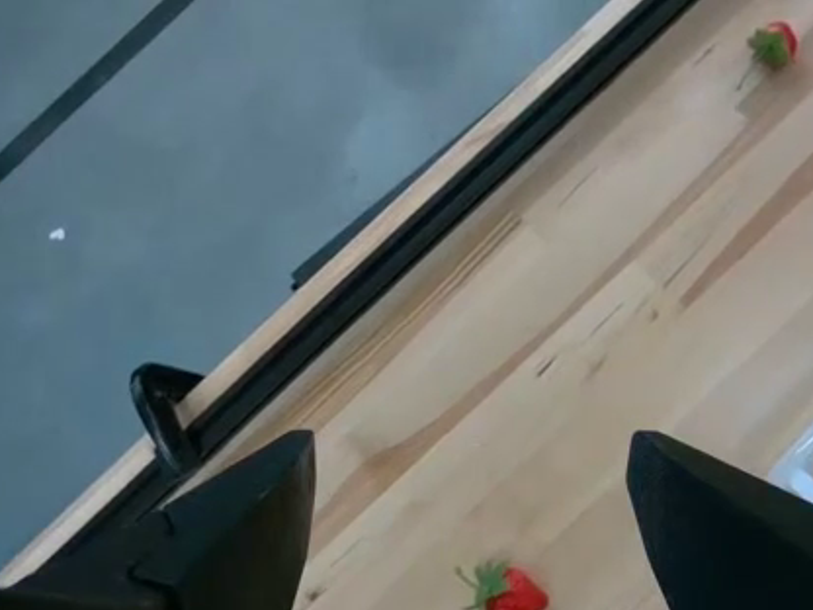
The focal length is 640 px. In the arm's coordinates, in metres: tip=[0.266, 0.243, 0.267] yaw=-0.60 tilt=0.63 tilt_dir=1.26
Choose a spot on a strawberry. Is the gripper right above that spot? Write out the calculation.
Strawberry: pixel (511, 595)
Where the gripper would land: (543, 502)
Gap right in the picture ≈ -0.019 m
Gap up in the picture ≈ -0.050 m
Picture right, in the arm's axes = (cos(yaw), sin(yaw)) = (cos(-0.60), sin(-0.60)) = (0.825, -0.565)
Picture up, in the arm's axes = (-sin(yaw), cos(yaw)) = (0.565, 0.825)
Move = gap right * picture right + gap up * picture up = -0.019 * (0.825, -0.565) + (-0.050) * (0.565, 0.825) = (-0.044, -0.031) m
Goal = tip + move = (0.266, 0.243) + (-0.044, -0.031) = (0.222, 0.212) m
Distance to move = sqrt((-0.044)^2 + (-0.031)^2) = 0.054 m
Lined up (within 0.02 m)? 0.054 >= 0.02, so no
